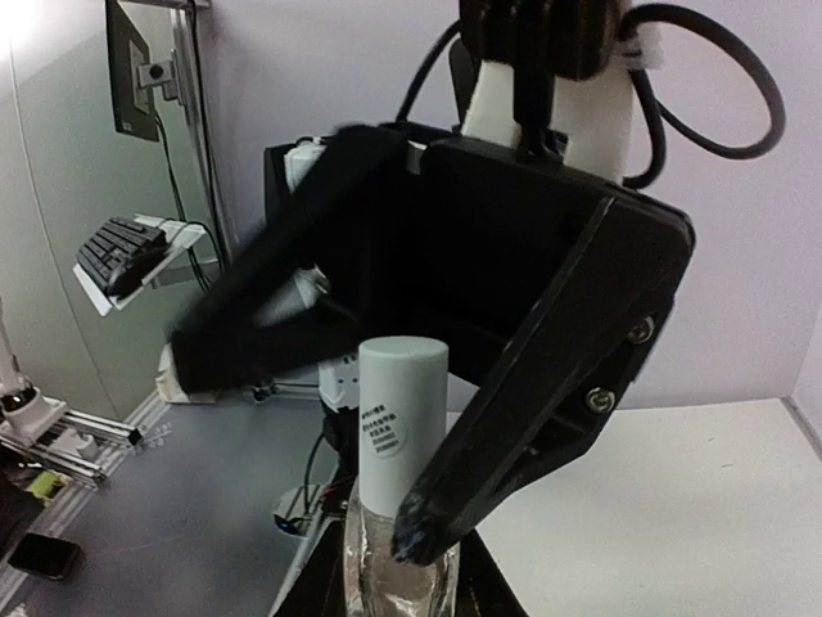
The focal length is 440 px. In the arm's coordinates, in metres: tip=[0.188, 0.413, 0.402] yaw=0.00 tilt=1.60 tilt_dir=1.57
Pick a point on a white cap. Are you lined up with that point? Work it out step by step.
White cap: at (402, 411)
Spot straight below the gripper: (411, 530)
Error right in the picture ≈ 0.001 m
Error up in the picture ≈ 0.000 m
Picture right, in the arm's axes = (cos(yaw), sin(yaw)) = (cos(0.00), sin(0.00)) = (1.000, 0.000)
Picture up, in the arm's axes = (-sin(yaw), cos(yaw)) = (0.000, 1.000)
Move = error right * picture right + error up * picture up = 0.001 * (1.000, 0.000) + 0.000 * (0.000, 1.000) = (0.001, 0.000) m
Goal = tip + move = (0.188, 0.413) + (0.001, 0.000) = (0.189, 0.413) m
Length of the move = sqrt(0.001^2 + 0.000^2) = 0.001 m
Lined up (within 0.02 m)? 0.001 < 0.02, so yes
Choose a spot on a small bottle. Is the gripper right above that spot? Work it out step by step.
Small bottle: at (392, 566)
Spot straight below the gripper: (411, 530)
Error right in the picture ≈ -0.003 m
Error up in the picture ≈ -0.017 m
Picture right, in the arm's axes = (cos(yaw), sin(yaw)) = (cos(0.00), sin(0.00)) = (1.000, 0.000)
Picture up, in the arm's axes = (-sin(yaw), cos(yaw)) = (0.000, 1.000)
Move = error right * picture right + error up * picture up = -0.003 * (1.000, 0.000) + (-0.017) * (0.000, 1.000) = (-0.003, -0.017) m
Goal = tip + move = (0.188, 0.413) + (-0.003, -0.017) = (0.185, 0.396) m
Length of the move = sqrt((-0.003)^2 + (-0.017)^2) = 0.017 m
Lined up (within 0.02 m)? 0.017 < 0.02, so yes
